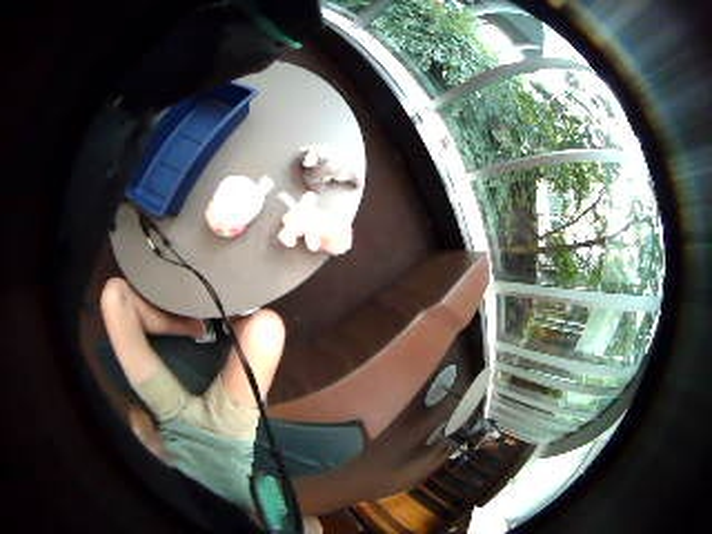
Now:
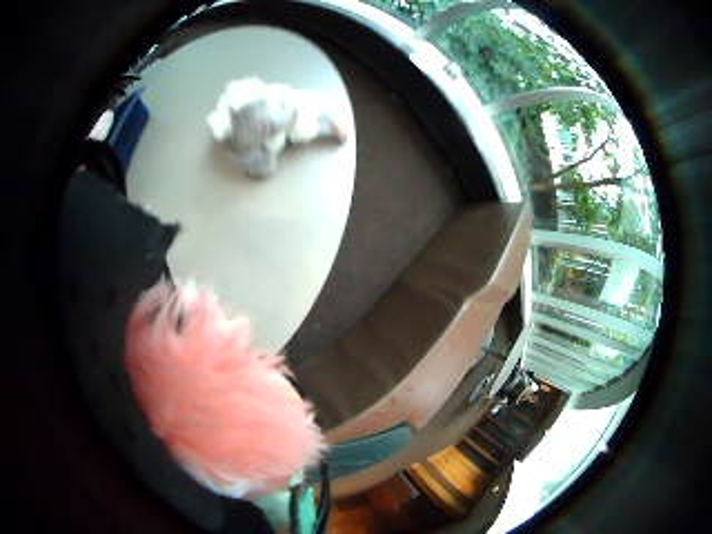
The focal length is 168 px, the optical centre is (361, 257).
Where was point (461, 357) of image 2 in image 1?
[416, 362]
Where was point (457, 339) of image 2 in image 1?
[412, 340]
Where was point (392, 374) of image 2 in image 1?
[359, 356]
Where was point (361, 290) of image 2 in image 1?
[343, 297]
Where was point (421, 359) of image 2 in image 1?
[383, 345]
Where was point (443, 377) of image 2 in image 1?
[399, 376]
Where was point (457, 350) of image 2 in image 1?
[412, 352]
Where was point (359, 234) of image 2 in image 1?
[351, 254]
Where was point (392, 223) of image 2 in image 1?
[377, 252]
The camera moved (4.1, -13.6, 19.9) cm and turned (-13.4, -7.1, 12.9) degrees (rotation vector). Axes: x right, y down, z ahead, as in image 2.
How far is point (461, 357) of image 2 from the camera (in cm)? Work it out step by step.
Match in image 1: (416, 362)
Lens distortion: too large to triangulate
Depth ≈ 51.4 cm
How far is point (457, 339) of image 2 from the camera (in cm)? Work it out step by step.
Match in image 1: (412, 340)
Lens distortion: too large to triangulate
Depth ≈ 46.0 cm
